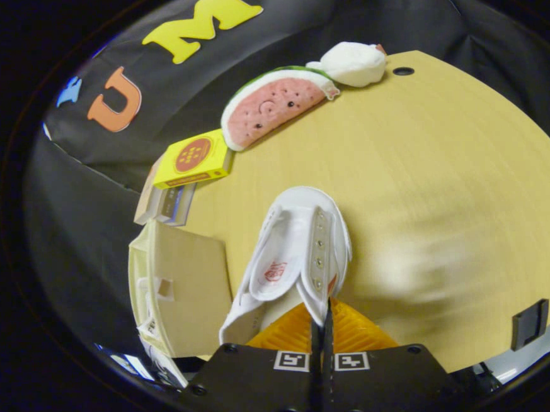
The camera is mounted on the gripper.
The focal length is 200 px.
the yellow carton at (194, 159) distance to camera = 544 millimeters
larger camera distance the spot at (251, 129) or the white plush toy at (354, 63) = the spot at (251, 129)
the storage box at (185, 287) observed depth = 293 millimeters
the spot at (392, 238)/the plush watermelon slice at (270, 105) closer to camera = the spot at (392, 238)
